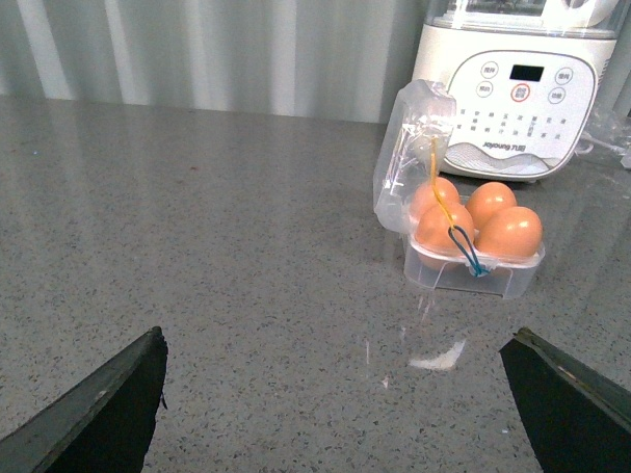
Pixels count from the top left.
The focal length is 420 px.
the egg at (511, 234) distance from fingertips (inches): 9.9
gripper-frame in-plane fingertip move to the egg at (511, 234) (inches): 5.8 right and 2.7 down
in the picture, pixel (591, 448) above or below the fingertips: below
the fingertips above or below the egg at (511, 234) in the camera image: below
